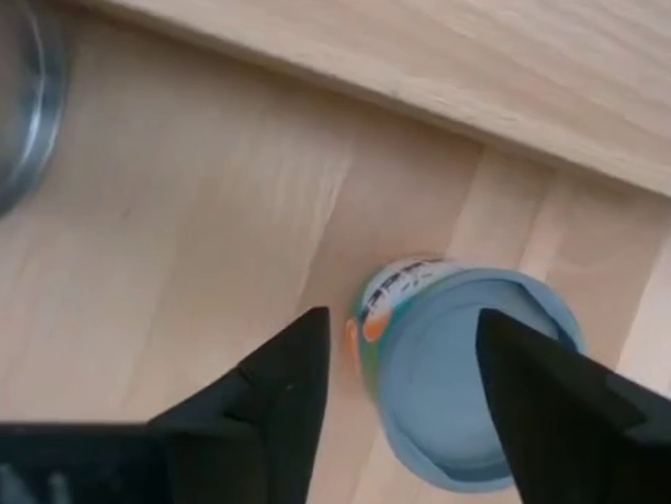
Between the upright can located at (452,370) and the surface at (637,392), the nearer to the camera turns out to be the surface at (637,392).
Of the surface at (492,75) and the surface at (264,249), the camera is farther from the surface at (264,249).
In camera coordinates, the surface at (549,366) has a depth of 73 mm.
